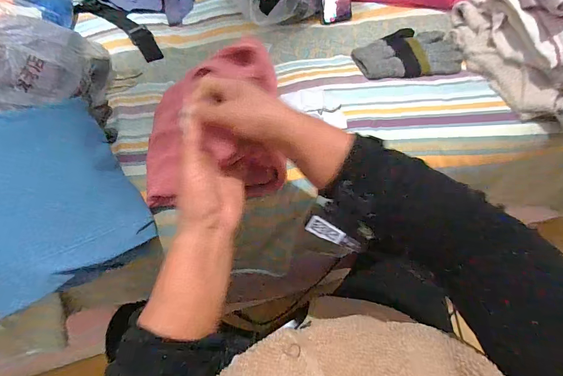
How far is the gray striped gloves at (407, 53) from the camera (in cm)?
60.8
